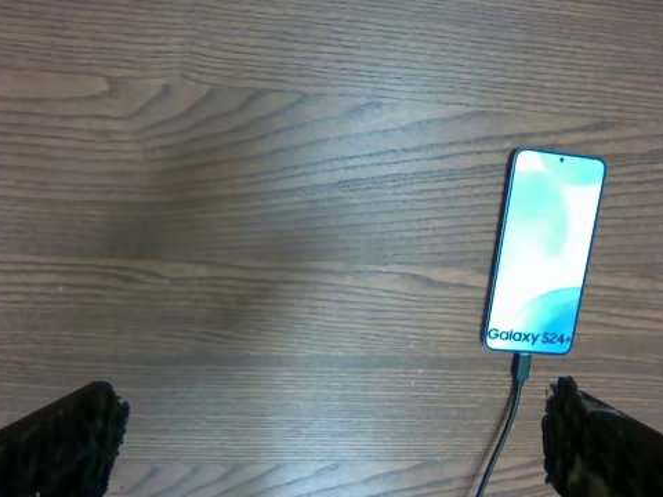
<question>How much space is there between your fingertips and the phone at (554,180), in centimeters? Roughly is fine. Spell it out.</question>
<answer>Thirty centimetres.</answer>
